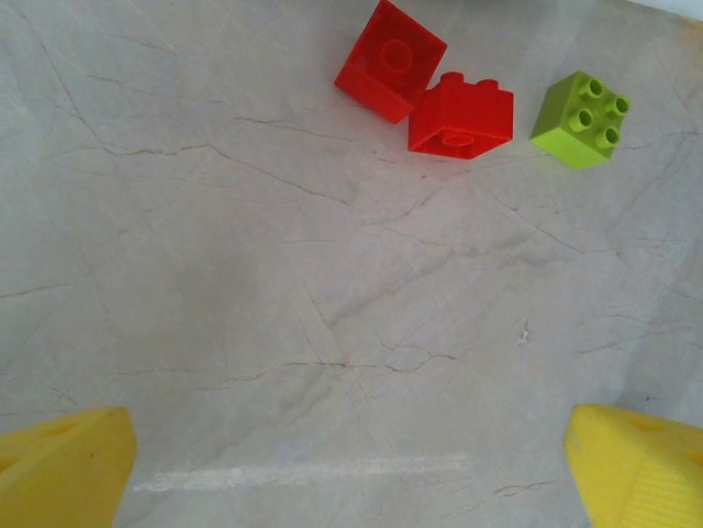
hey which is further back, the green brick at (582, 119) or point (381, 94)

The green brick at (582, 119)

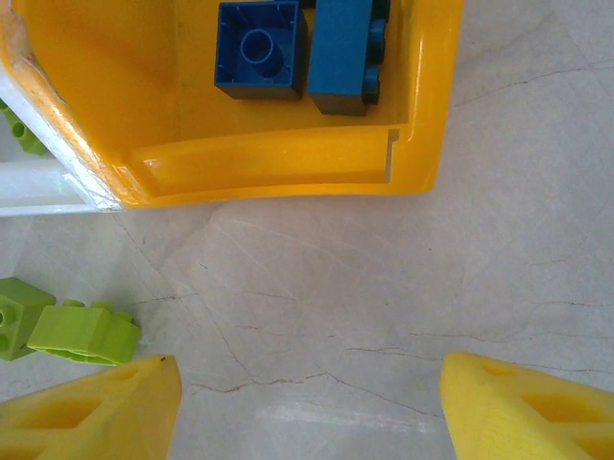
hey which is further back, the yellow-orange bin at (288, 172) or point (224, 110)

Point (224, 110)

